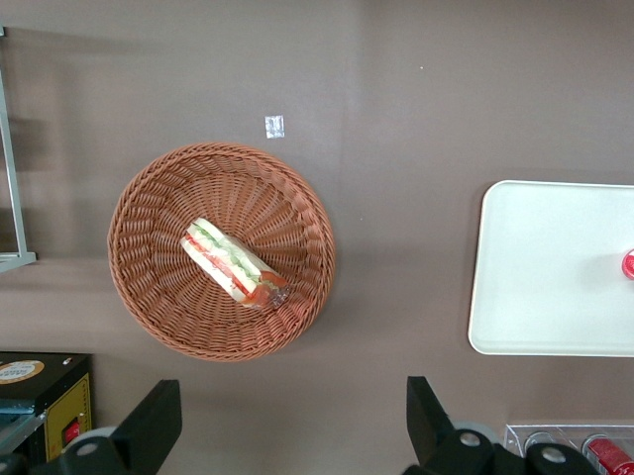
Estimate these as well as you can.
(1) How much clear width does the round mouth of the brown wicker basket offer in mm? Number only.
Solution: 274
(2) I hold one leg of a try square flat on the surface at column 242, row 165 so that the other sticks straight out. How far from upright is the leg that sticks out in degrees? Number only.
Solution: 64
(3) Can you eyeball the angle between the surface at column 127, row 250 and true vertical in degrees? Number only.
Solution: 33
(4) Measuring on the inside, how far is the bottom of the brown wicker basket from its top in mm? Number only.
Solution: 45
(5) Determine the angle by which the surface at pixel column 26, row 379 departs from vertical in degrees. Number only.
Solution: 1
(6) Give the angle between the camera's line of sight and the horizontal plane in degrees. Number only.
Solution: 81
